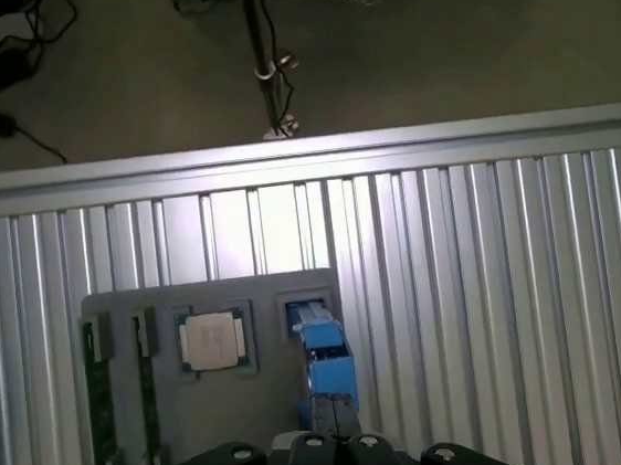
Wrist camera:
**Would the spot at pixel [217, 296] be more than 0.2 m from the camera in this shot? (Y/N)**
Y

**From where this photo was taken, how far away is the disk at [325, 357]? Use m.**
It's about 0.194 m away.

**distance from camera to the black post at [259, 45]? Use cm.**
The depth is 44.8 cm.

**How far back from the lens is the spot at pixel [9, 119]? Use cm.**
Roughly 116.0 cm.

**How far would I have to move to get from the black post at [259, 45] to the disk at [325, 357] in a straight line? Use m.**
approx 0.360 m

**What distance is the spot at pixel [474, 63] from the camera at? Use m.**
1.209 m from the camera.

